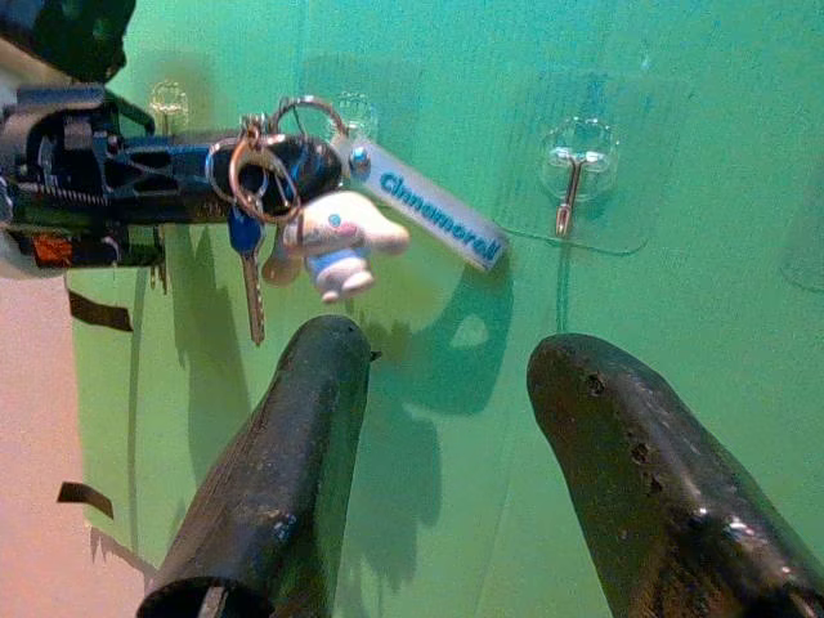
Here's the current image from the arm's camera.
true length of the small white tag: 0.070 m.
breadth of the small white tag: 0.014 m.
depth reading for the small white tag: 0.178 m.
